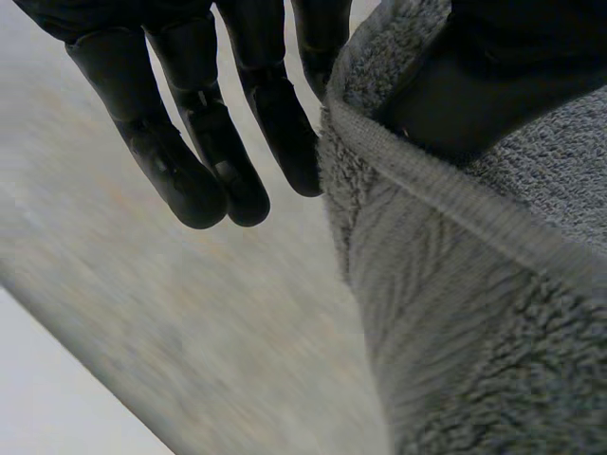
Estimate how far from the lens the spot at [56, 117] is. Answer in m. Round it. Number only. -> 0.59
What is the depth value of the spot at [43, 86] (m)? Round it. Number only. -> 0.59
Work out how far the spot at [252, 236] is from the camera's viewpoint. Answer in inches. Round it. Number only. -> 23
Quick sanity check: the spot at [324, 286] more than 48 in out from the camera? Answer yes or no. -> no
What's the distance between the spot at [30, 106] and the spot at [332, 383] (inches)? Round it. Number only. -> 25
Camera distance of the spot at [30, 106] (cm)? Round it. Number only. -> 58
